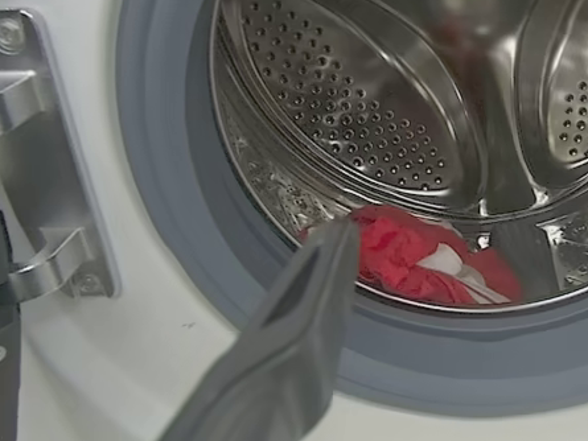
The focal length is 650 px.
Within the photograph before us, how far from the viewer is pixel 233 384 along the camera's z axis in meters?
0.085

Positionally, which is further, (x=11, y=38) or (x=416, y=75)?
(x=416, y=75)

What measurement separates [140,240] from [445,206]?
451 mm

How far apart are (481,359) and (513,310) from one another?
64 millimetres

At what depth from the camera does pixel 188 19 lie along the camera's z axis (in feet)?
0.971

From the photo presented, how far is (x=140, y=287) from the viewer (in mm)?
376

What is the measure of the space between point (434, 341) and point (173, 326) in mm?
148

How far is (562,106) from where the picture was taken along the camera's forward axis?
25.74 inches

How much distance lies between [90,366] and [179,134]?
0.484 feet

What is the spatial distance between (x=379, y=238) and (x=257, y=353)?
370 millimetres

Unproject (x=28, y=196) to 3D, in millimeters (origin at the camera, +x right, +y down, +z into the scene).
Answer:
(-119, -12, 352)

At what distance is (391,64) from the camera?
670 millimetres

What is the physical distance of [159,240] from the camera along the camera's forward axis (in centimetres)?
35.9

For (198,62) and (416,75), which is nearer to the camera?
(198,62)

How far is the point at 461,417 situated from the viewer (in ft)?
1.265

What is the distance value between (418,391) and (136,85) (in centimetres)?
21.8

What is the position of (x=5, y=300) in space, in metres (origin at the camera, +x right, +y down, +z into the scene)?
(-0.119, 0.034, 0.328)

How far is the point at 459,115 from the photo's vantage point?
0.685m

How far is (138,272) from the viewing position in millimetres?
371

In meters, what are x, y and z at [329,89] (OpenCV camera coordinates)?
(0.036, -0.138, 0.709)
